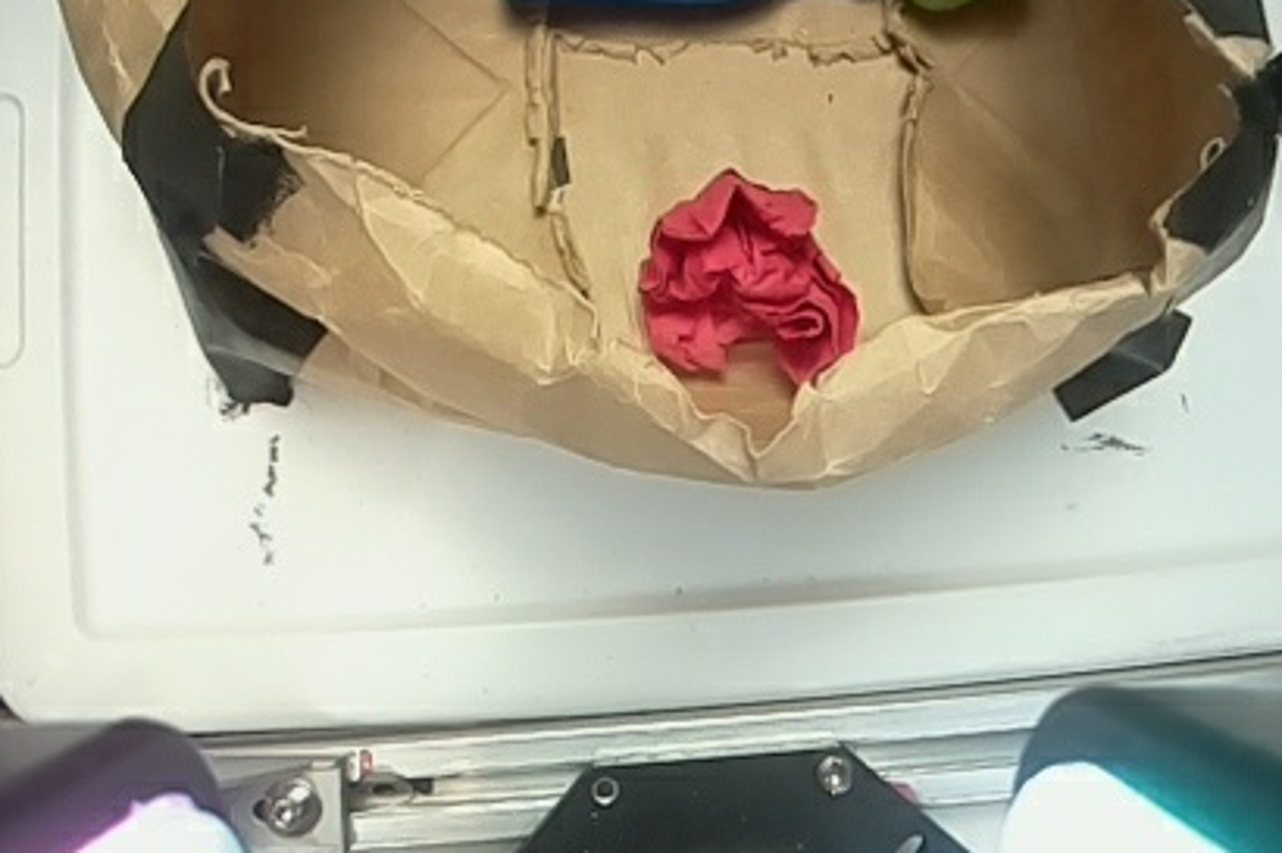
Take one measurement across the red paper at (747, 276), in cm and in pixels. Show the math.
True size ≈ 5.3 cm
Endpoints: (643, 267), (848, 285)
Apparent size = √((848 − 643)² + (285 − 267)²) = 206 px
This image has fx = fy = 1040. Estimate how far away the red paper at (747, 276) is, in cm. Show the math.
Distance from the camera = focal length × true size ÷ apparent size = 1040 × 5.3 ÷ 206 = 26.8 cm
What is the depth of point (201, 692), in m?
0.280
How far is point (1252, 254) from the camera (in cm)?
29.0
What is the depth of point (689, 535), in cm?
28.3
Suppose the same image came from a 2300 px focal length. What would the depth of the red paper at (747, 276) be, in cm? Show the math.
Distance from the camera = focal length × true size ÷ apparent size = 2300 × 5.3 ÷ 206 = 59.2 cm
